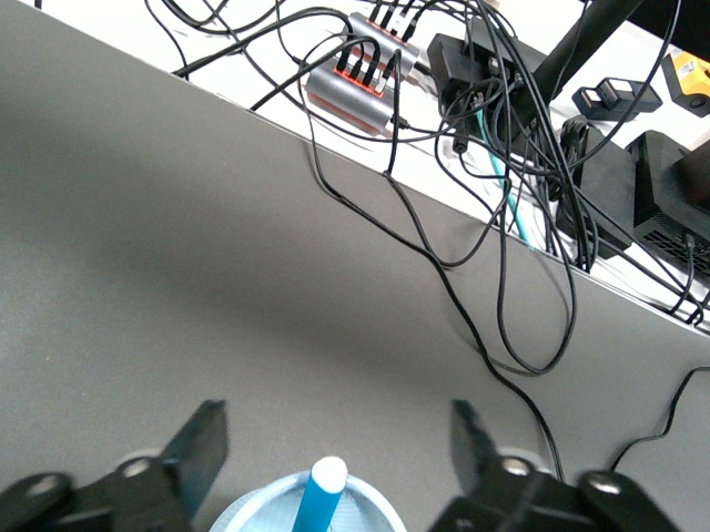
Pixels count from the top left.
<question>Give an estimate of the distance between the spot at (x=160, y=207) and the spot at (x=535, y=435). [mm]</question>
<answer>~345 millimetres</answer>
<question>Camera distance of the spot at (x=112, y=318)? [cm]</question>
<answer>27.2 centimetres or so.</answer>
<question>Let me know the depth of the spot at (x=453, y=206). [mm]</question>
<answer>Its depth is about 435 millimetres.</answer>
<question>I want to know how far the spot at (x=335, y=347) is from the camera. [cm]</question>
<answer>About 31.9 centimetres.</answer>
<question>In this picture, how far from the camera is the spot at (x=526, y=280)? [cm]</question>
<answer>42.4 centimetres, roughly.</answer>
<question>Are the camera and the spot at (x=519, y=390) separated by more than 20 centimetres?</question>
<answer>Yes.</answer>
